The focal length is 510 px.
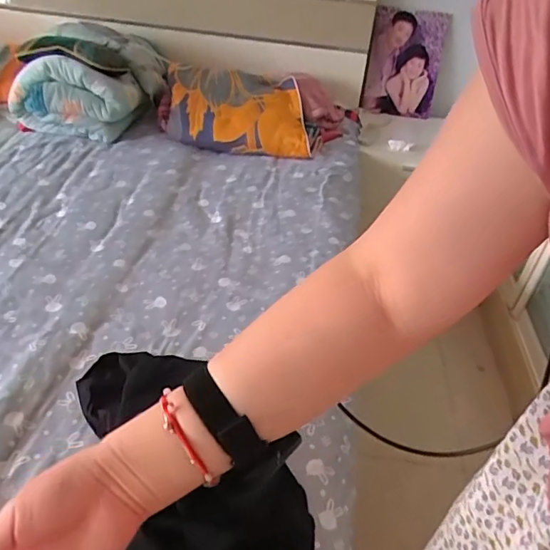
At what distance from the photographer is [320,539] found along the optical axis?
0.68 meters

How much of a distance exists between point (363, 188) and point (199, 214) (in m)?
0.51

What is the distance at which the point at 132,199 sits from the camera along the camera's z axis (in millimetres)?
1347

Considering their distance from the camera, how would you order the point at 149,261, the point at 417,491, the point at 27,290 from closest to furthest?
the point at 27,290, the point at 149,261, the point at 417,491

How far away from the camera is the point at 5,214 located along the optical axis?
1210mm

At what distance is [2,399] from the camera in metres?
0.80

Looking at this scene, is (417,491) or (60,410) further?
(417,491)

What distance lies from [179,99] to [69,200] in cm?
57.7

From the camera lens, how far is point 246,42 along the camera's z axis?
2058mm

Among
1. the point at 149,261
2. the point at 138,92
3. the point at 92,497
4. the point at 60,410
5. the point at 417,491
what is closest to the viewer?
the point at 92,497

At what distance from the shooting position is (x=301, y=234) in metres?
1.30

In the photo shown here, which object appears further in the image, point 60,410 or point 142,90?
point 142,90

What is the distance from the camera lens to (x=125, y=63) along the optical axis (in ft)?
5.59

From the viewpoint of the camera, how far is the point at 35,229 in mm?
1184

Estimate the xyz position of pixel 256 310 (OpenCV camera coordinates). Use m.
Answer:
(-0.037, 0.074, 1.052)

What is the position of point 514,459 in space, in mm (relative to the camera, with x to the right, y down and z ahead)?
(229, 176, 487)

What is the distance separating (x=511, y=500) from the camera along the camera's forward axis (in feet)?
1.60

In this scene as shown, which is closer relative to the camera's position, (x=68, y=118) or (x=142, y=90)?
(x=68, y=118)

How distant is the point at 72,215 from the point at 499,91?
1175 millimetres

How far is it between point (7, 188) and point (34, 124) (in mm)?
357

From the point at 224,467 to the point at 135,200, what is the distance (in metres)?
1.10

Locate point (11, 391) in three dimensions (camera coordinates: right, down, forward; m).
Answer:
(-0.419, 0.186, 0.813)

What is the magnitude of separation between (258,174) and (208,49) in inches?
28.63
